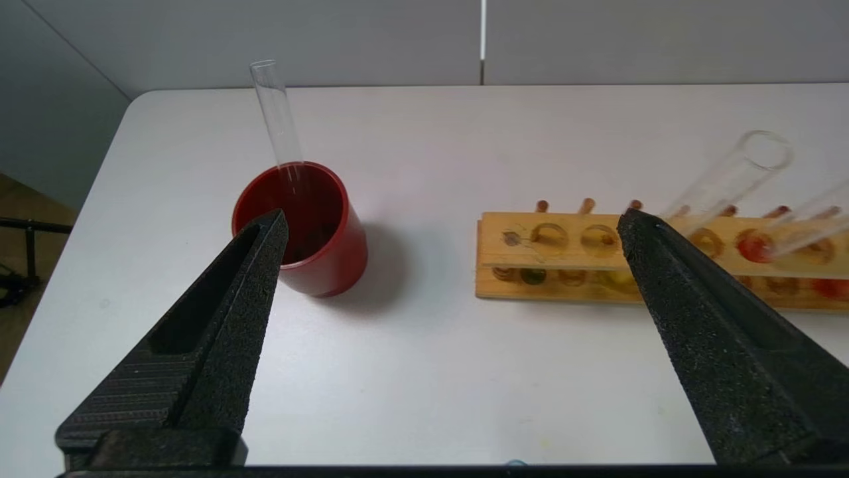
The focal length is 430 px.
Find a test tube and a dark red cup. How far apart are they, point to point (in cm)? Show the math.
Test tube: at (759, 157), depth ≈ 17.0 cm
Dark red cup: at (326, 257), depth ≈ 28.4 cm
Offset in the image plane ≈ 20.4 cm
Depth offset = 28.4 - 17.0 = 11.4 cm
Distance = √(offset in the image plane² + depth offset²) = √(20.4² + 11.4²) = 23.4 cm
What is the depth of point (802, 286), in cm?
31.0
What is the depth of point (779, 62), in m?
0.374
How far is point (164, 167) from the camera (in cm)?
43.9
